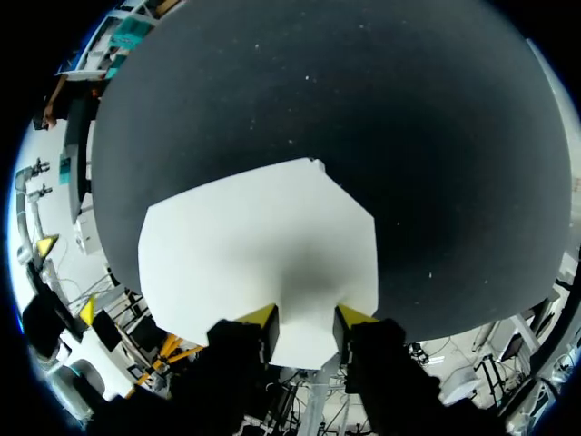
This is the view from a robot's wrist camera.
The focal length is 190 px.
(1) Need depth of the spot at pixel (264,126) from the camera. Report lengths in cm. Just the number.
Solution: 15.5
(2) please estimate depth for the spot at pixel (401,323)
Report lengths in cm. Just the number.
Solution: 17.8
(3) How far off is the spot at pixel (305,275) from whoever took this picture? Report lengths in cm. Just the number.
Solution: 12.5
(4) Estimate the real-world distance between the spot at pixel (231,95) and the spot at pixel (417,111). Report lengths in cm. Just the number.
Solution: 18.2
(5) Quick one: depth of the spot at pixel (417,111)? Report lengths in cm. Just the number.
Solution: 11.7
